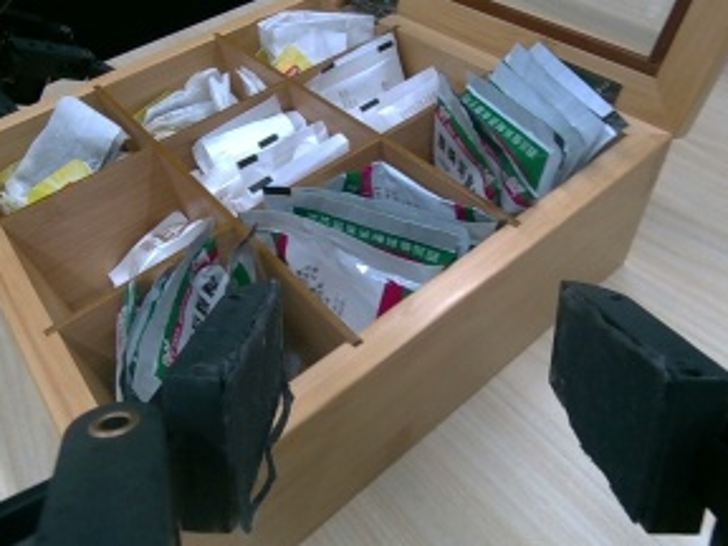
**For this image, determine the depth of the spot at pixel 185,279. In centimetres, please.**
18 cm.

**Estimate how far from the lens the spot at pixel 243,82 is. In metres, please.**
0.28 m.

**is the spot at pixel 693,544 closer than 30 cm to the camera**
Yep.

